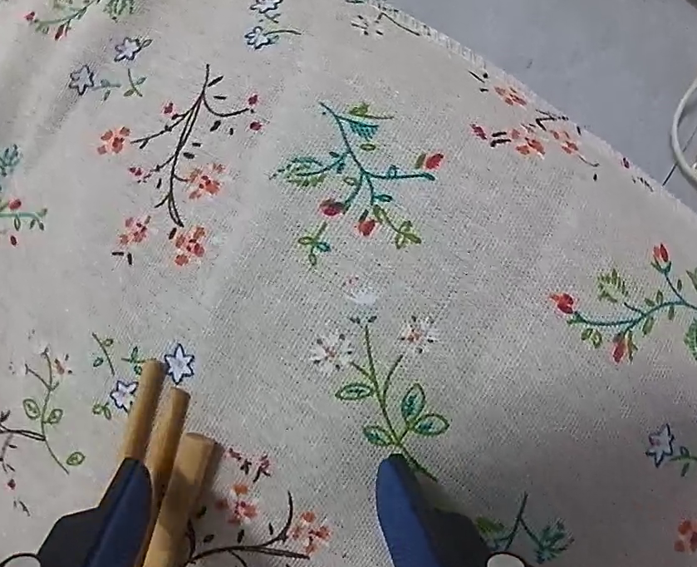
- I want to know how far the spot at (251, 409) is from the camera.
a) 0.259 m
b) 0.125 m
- b) 0.125 m
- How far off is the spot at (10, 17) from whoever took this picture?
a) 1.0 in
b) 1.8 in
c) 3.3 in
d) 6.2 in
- d) 6.2 in
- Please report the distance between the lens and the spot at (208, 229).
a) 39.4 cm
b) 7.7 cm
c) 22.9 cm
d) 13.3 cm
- d) 13.3 cm
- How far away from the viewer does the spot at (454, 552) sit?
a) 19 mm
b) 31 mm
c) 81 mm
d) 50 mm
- c) 81 mm
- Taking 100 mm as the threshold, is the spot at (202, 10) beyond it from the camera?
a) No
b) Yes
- b) Yes
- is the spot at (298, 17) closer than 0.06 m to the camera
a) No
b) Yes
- a) No
